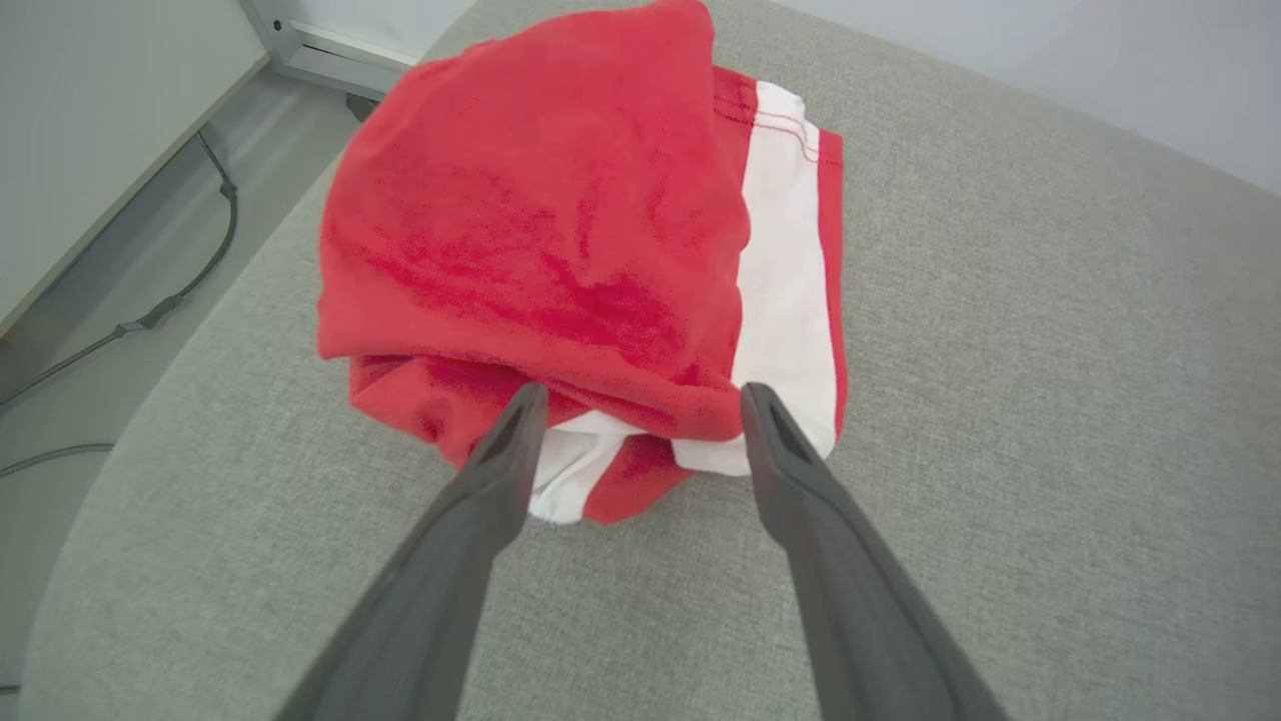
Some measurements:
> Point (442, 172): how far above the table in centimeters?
6.5
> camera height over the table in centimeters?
16.4
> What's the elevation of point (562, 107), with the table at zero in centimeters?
6.1
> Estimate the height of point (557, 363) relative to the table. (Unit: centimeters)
5.0
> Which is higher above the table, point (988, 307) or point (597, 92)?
point (597, 92)
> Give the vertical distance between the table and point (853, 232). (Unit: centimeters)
0.0
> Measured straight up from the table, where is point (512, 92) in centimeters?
6.8
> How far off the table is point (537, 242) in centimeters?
5.2
